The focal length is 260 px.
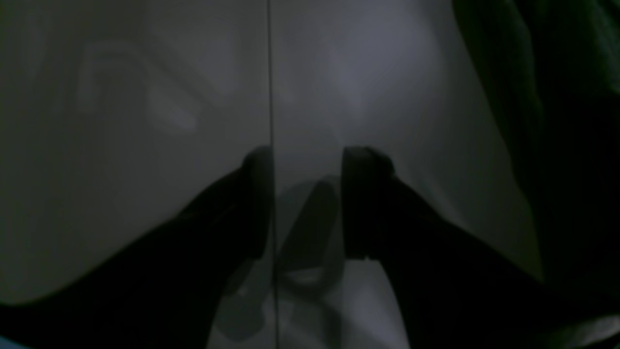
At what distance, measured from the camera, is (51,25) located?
10.5cm

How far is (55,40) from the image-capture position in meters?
0.11

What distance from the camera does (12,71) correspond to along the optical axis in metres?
0.10

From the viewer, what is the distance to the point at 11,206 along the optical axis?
10.1cm

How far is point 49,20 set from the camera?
10.5 cm

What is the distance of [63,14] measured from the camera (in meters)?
0.11

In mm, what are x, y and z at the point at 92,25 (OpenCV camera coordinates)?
(-93, -63, 108)

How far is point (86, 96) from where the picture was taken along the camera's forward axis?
0.11 meters

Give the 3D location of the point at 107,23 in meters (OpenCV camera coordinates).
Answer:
(-0.087, -0.065, 0.109)

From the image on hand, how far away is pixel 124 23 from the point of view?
0.11m

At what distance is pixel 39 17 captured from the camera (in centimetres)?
10.4
